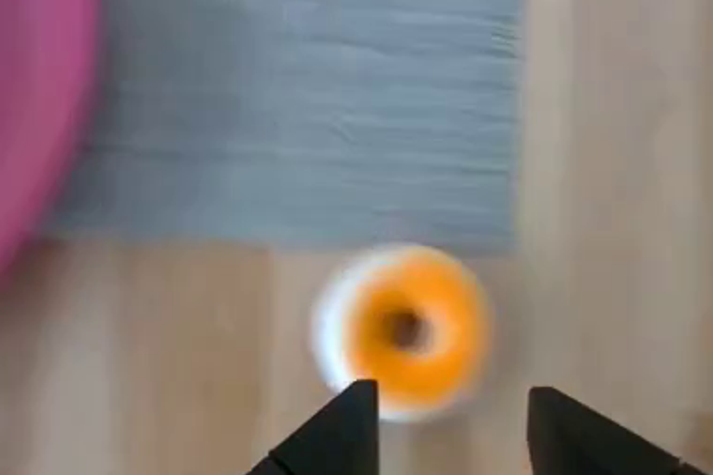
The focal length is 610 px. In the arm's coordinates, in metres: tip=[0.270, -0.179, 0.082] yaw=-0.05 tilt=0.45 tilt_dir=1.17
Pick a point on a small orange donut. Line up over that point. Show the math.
Small orange donut: at (402, 329)
Where the gripper would land: (401, 387)
Gap right in the picture ≈ 0.000 m
Gap up in the picture ≈ 0.017 m
Picture right, in the arm's axes = (cos(yaw), sin(yaw)) = (cos(-0.05), sin(-0.05)) = (0.999, -0.050)
Picture up, in the arm's axes = (-sin(yaw), cos(yaw)) = (0.050, 0.999)
Move = gap right × picture right + gap up × picture up = 0.000 × (0.999, -0.050) + 0.017 × (0.050, 0.999) = (0.001, 0.017) m
New position = tip + move = (0.270, -0.179) + (0.001, 0.017) = (0.271, -0.162) m
Length of the move = √(0.001² + 0.017²) = 0.017 m
Lined up already (within 0.02 m)? 0.017 < 0.02, so yes
